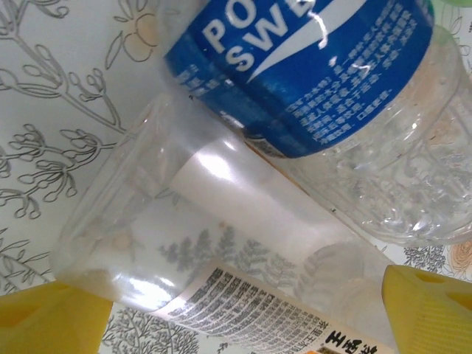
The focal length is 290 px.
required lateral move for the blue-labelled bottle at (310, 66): Right.
